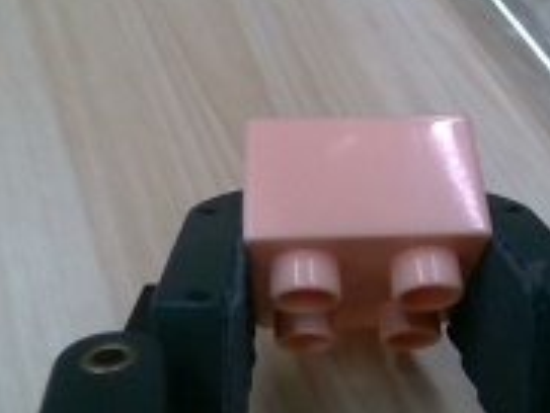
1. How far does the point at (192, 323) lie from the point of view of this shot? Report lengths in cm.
~7.0 centimeters.
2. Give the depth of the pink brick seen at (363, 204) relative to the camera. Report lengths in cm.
~8.3 centimeters.
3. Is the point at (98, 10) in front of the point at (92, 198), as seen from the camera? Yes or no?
No.
